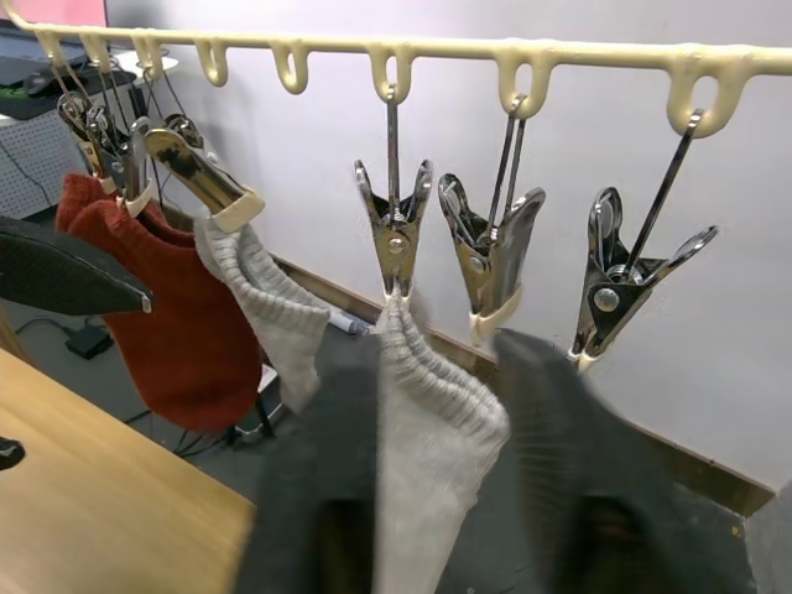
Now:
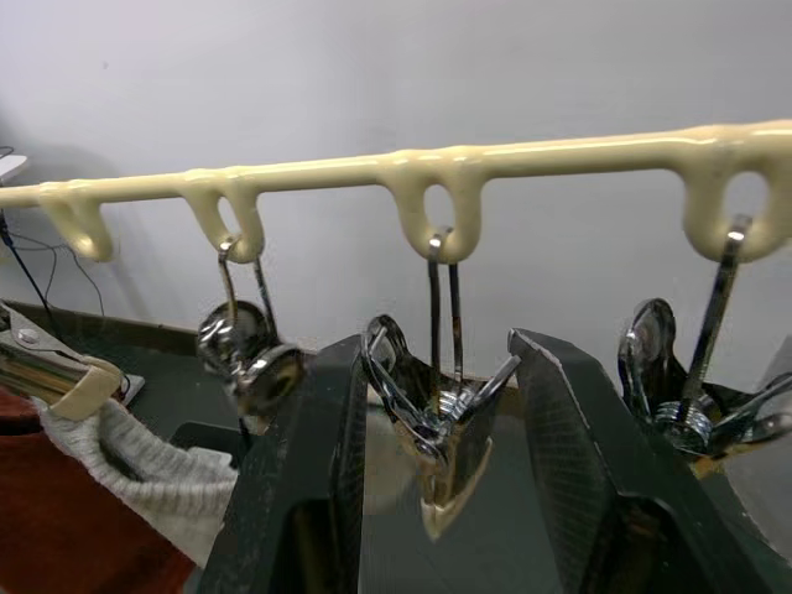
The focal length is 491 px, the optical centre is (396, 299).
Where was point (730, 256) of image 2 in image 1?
moved
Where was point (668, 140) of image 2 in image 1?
moved
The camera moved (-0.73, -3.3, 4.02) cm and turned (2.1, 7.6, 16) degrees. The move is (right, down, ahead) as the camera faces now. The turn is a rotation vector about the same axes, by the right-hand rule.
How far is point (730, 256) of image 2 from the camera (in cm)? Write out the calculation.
In image 1: it moved, so can't triangulate
Depth ≈ 9.8 cm
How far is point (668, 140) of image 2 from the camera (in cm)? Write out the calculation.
In image 1: it moved, so can't triangulate
Depth ≈ 9.0 cm
